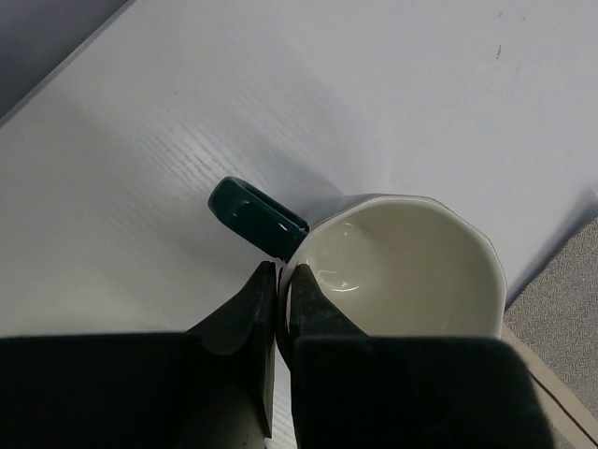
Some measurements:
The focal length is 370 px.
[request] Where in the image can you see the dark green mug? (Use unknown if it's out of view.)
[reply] (402, 270)
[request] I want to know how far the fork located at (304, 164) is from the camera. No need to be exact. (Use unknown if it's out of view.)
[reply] unknown
